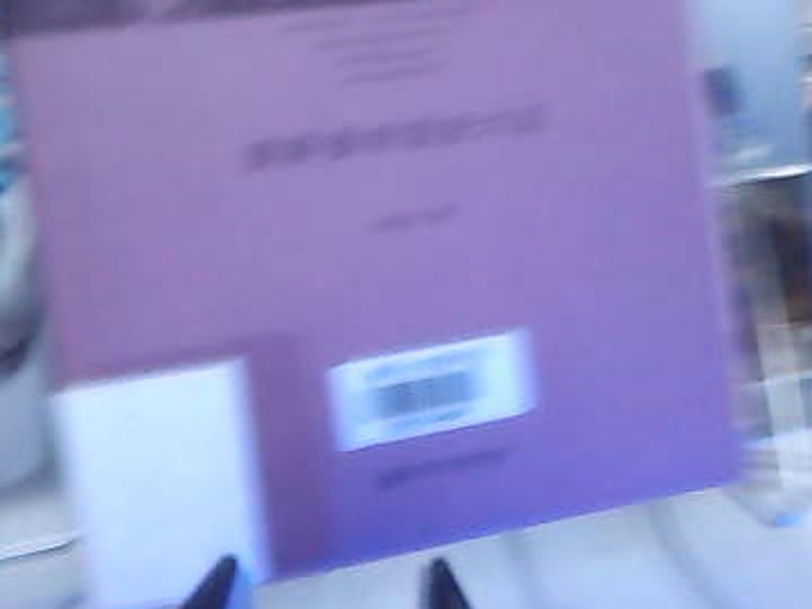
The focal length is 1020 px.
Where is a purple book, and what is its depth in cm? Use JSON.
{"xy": [371, 186], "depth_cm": 20.7}
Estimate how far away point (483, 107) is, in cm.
21.2
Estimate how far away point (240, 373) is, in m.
0.20
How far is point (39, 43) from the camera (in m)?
0.19
